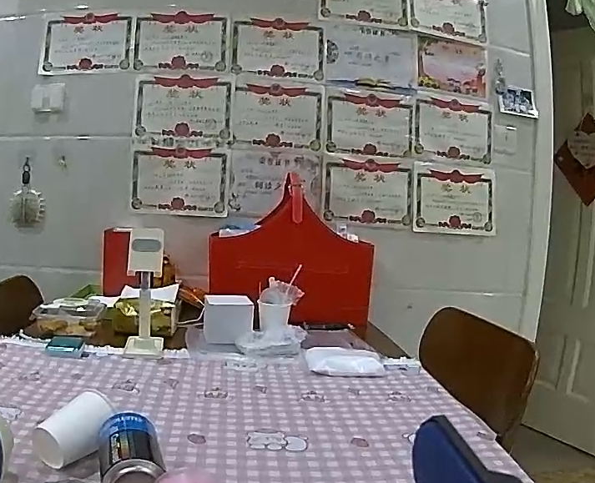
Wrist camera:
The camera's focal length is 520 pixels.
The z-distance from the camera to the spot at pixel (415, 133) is 4.9 ft.
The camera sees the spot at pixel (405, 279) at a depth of 5.0 ft.
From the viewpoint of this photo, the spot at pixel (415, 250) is 5.0 ft away.
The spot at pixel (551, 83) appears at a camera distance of 5.0 ft.
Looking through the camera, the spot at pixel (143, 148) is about 4.6 ft away.
